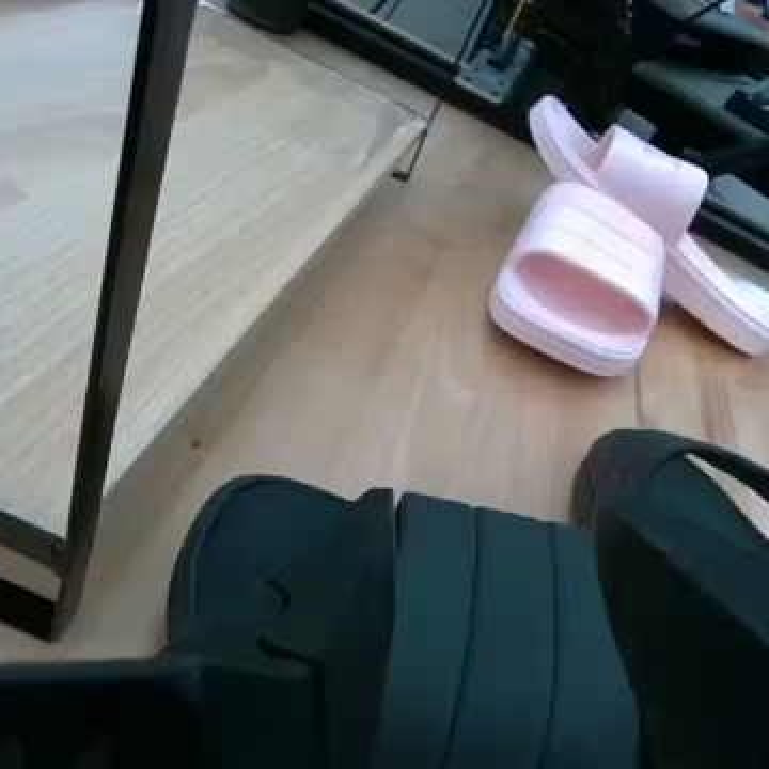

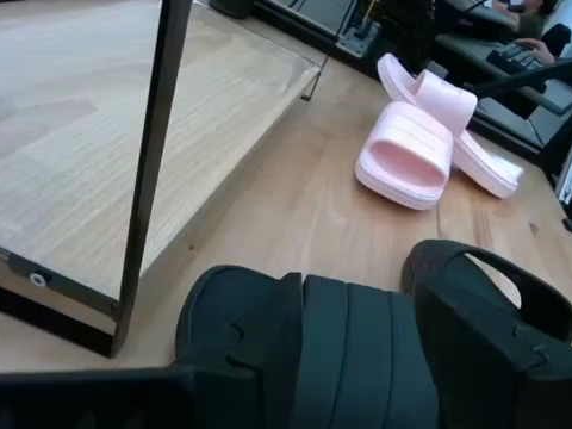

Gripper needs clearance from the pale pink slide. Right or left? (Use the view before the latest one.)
Left.
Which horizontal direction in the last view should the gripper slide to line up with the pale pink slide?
Right.
